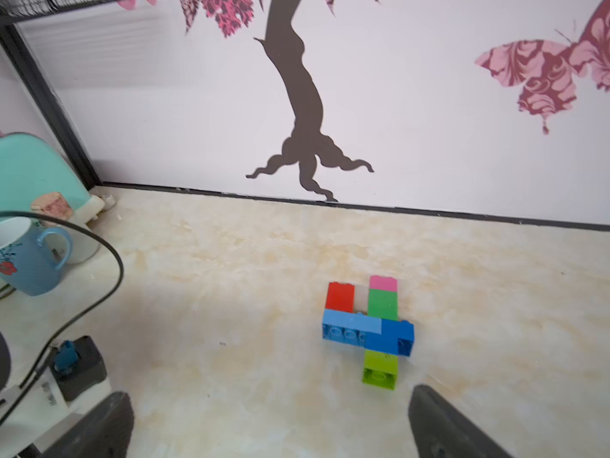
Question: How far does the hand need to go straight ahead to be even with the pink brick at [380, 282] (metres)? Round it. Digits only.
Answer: 0.24

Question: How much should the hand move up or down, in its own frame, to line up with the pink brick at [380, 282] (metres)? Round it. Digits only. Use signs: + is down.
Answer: 0.11

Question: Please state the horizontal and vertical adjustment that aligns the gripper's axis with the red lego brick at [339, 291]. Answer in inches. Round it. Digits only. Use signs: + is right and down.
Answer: (3, 5)

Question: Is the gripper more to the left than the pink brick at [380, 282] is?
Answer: yes

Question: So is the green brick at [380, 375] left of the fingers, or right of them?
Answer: right

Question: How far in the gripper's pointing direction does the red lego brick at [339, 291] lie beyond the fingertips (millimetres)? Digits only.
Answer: 232

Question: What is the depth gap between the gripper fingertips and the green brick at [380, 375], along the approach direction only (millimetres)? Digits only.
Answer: 145

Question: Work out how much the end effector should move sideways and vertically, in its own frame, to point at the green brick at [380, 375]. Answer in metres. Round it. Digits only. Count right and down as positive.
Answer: (0.11, 0.16)

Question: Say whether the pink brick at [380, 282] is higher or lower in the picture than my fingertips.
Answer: higher

